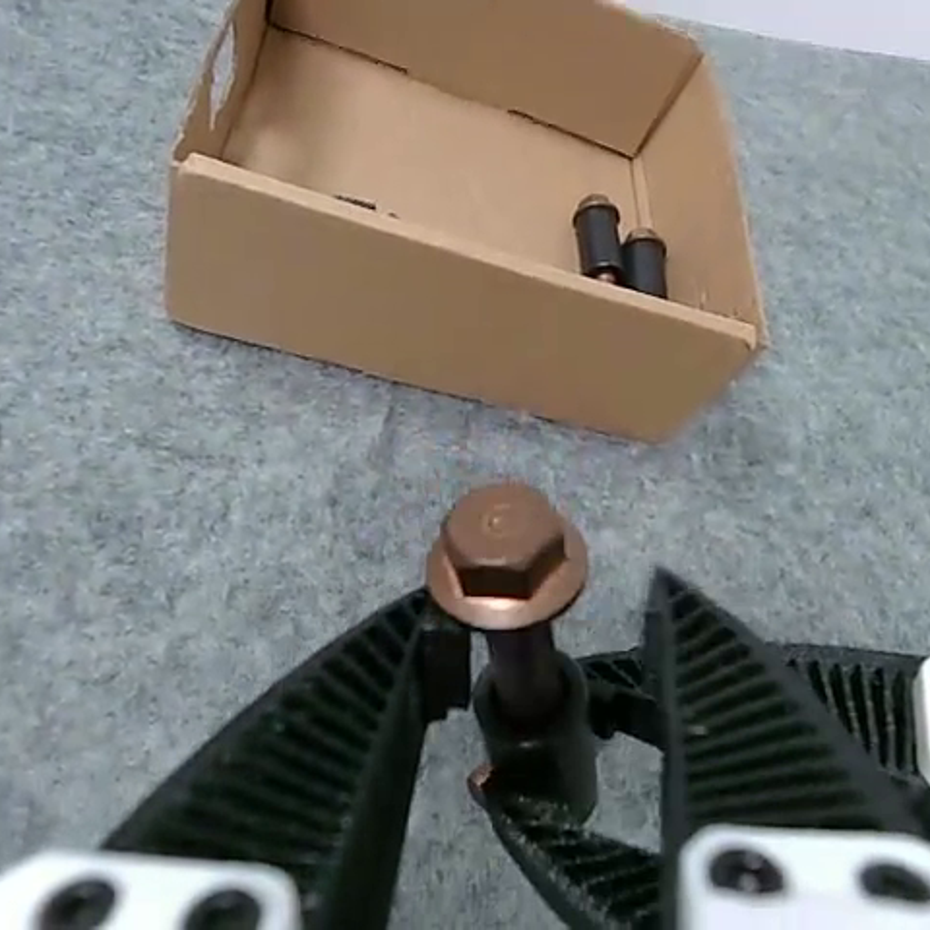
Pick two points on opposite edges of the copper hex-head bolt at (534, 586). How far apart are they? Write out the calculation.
True size ~ 1.8 cm
Edges: (471, 627), (586, 554)
Apparent size = sqrt((586 - 471)**2 + (627 - 554)**2) = 136 px
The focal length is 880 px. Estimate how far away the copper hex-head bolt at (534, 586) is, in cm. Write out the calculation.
Depth = focal length * true size / apparent size = 880 * 1.8 / 136 = 11.6 cm
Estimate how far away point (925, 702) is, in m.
0.133
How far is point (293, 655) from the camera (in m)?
0.247
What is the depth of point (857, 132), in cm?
54.0
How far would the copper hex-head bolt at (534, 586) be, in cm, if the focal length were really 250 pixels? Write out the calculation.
Depth = focal length * true size / apparent size = 250 * 1.8 / 136 = 3.3 cm
